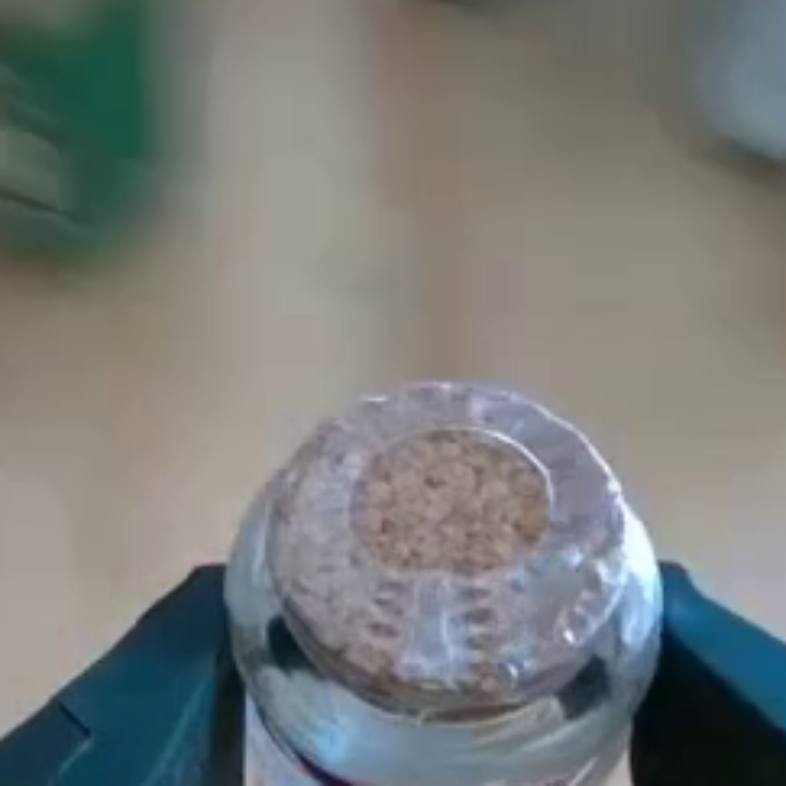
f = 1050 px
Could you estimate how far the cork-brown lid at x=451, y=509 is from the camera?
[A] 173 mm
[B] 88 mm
B

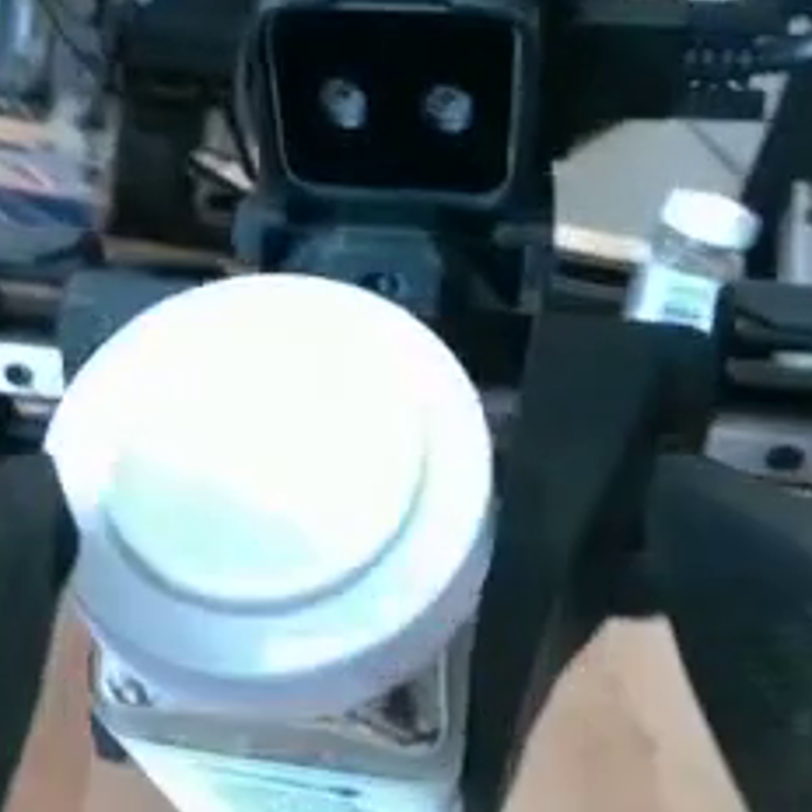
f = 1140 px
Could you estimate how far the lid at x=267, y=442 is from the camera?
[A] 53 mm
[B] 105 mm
B

